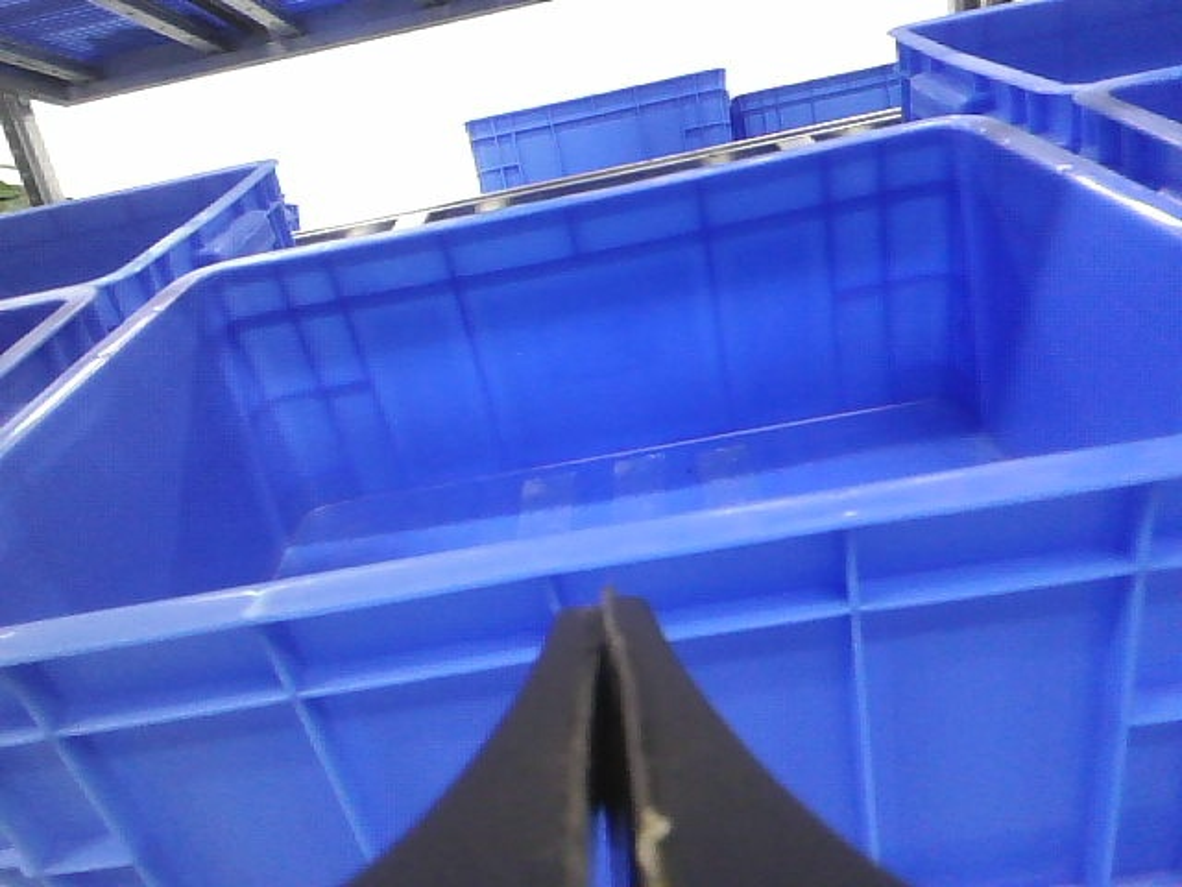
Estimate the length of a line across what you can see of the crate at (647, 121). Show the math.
Physical size ≈ 38.1 cm
Opposite edges: (474, 158), (727, 104)
Size in the image = √((727 − 474)² + (158 − 104)²) = 259 px
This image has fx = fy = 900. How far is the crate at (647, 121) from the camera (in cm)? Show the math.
Distance from the camera = focal length × physical size / size in the image = 900 × 38.1 / 259 = 132.4 cm
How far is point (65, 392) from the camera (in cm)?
36.1
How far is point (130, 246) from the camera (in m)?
0.789
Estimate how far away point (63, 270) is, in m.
0.800
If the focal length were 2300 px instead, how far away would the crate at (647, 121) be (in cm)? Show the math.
Distance from the camera = focal length × physical size / size in the image = 2300 × 38.1 / 259 = 338.3 cm
